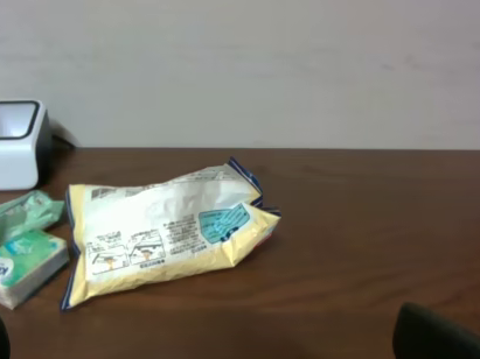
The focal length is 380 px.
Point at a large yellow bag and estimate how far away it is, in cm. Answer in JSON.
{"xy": [172, 230], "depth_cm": 33.2}
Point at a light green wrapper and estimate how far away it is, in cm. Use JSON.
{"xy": [27, 213], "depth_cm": 39.3}
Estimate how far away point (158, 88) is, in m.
0.557
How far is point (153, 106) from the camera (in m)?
0.572
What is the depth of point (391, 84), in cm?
54.7
